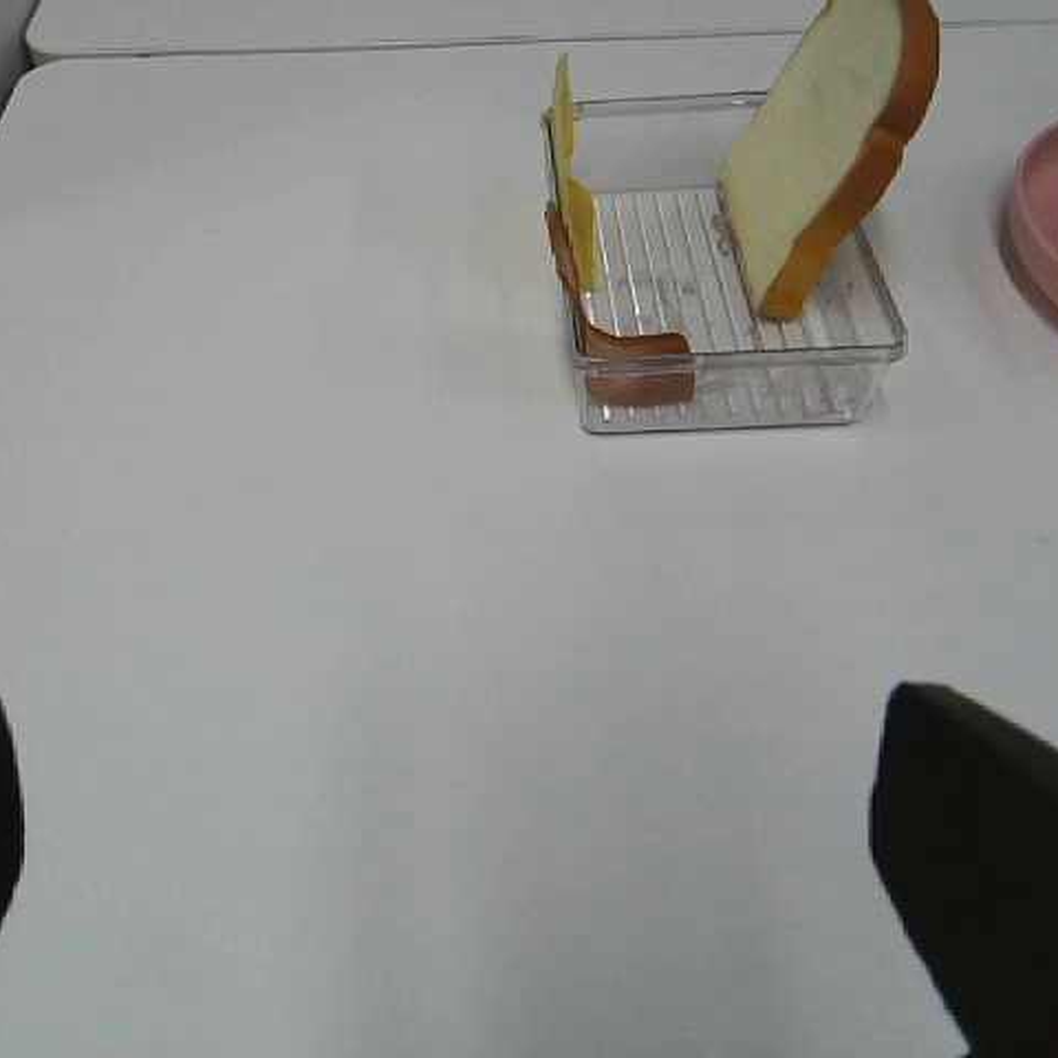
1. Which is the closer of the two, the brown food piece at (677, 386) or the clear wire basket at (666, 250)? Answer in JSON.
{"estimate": "brown food piece"}
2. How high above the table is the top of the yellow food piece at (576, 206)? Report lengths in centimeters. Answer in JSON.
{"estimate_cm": 8.1}
